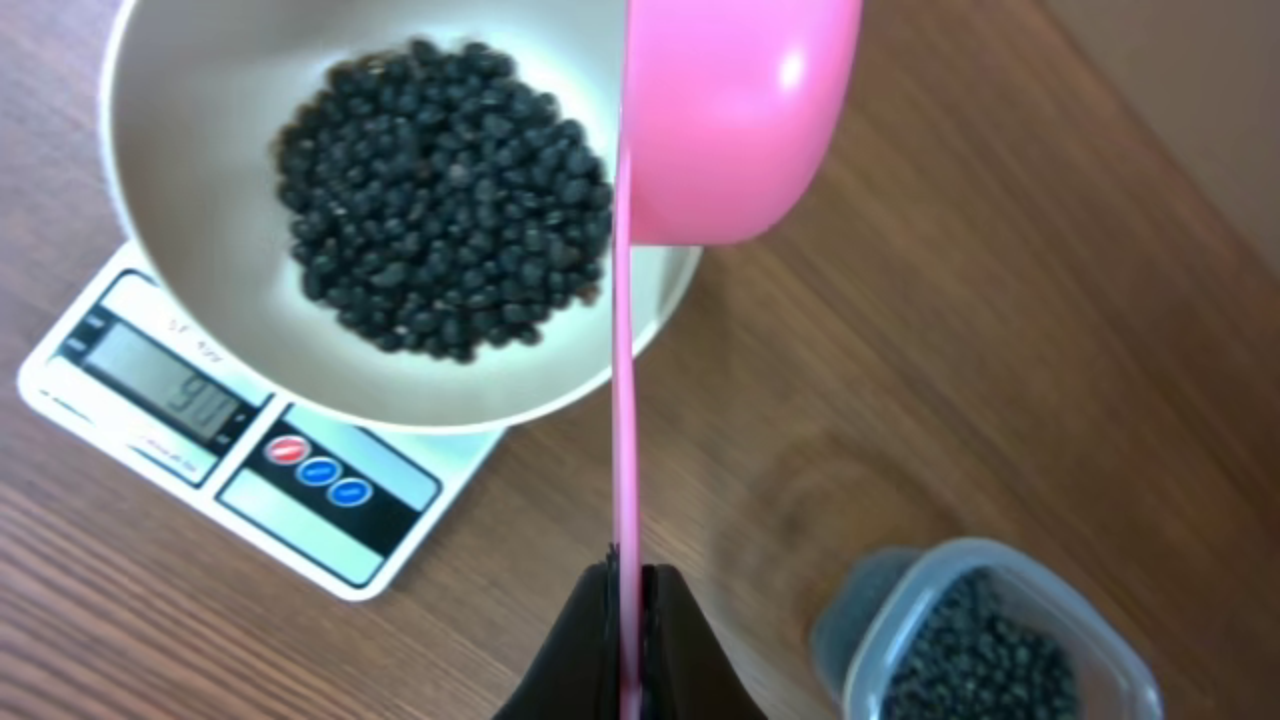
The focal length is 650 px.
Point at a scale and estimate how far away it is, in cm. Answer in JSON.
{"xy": [331, 491], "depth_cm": 25.4}
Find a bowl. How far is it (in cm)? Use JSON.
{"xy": [221, 63], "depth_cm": 19.8}
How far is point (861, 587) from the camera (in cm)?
31.8
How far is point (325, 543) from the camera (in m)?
0.26
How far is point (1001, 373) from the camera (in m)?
0.37
